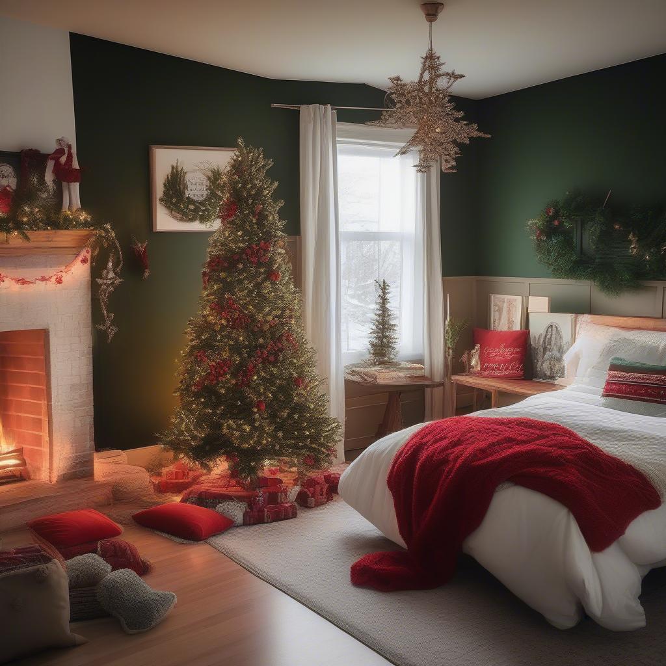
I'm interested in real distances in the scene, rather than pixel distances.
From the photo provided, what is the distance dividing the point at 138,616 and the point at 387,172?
393 cm

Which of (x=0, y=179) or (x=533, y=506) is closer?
(x=533, y=506)

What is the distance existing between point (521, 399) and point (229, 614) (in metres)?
3.27

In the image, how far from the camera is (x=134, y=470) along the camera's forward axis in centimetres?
454

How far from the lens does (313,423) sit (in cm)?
461

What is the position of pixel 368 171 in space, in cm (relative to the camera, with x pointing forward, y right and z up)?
(572, 28, 126)

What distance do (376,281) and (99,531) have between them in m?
2.79

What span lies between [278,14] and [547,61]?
207 centimetres

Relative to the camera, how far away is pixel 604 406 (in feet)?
14.2

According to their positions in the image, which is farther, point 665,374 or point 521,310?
point 521,310

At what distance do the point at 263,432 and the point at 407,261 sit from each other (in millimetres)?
2231

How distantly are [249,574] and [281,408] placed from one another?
1193 millimetres

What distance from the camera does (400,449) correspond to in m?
3.77

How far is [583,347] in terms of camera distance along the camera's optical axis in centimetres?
496

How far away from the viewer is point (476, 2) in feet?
12.2

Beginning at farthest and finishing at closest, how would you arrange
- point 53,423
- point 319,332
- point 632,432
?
point 319,332 > point 53,423 > point 632,432

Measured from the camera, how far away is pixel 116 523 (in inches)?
161

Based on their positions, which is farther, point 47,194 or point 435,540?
point 47,194

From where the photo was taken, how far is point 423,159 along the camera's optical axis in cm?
380

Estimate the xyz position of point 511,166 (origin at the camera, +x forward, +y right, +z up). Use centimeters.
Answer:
(600, 146, 137)

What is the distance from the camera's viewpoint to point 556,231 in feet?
18.1

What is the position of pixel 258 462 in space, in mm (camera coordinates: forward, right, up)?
(4465, -455, -789)

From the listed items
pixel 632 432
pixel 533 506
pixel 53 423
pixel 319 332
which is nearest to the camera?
pixel 533 506
